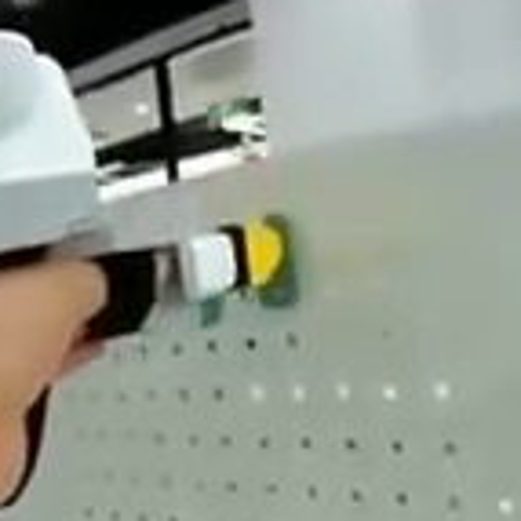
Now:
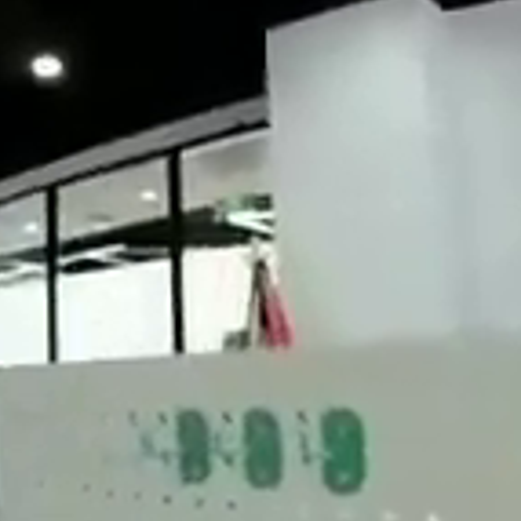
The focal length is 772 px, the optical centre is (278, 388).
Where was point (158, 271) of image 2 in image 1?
[156, 181]
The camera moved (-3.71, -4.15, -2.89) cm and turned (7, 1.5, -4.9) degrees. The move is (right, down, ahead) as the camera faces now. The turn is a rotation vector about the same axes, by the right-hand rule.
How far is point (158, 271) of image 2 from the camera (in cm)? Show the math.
In image 1: (156, 181)
Lens distortion: too large to triangulate
Depth by eye ≈ 432.2 cm
